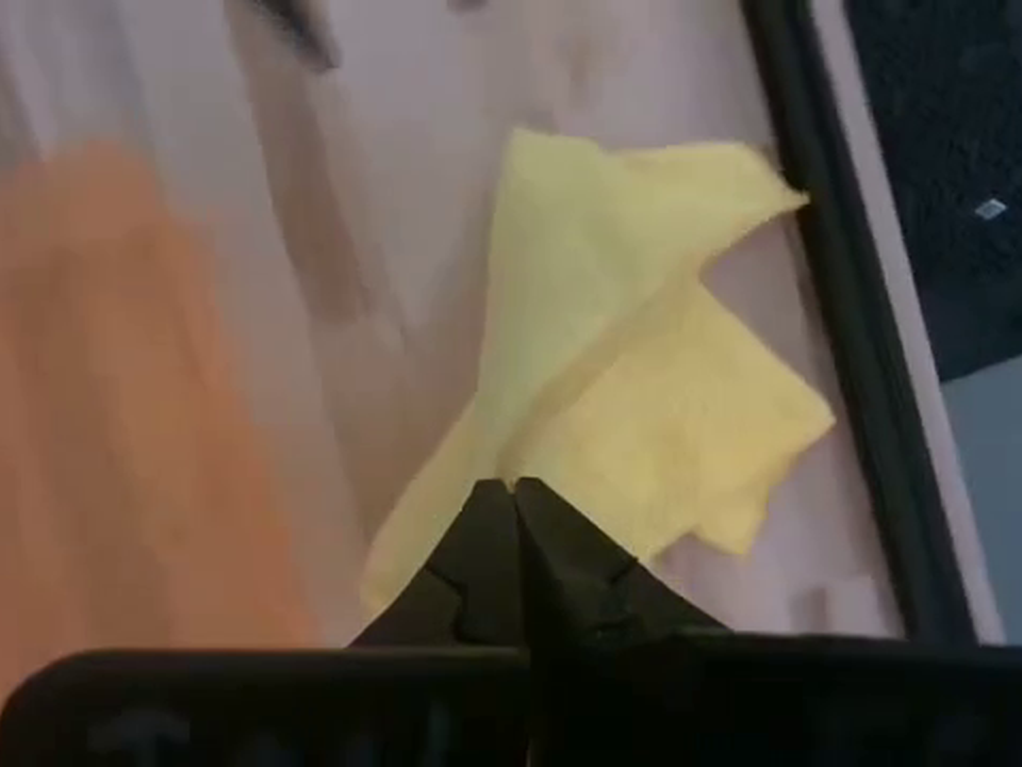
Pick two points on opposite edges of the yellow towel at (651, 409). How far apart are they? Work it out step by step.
Physical span ≈ 14.4 cm
Endpoints: (482, 352), (792, 458)
Apparent span = √((792 − 482)² + (458 − 352)²) = 328 px
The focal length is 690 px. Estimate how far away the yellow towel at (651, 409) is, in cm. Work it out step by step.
Depth = focal length × physical span / apparent span = 690 × 14.4 / 328 = 30.3 cm
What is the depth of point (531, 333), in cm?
29.8
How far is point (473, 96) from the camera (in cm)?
30.7
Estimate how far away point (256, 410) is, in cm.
30.5
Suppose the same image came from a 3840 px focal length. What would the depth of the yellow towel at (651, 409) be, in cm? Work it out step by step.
Depth = focal length × physical span / apparent span = 3840 × 14.4 / 328 = 168.6 cm
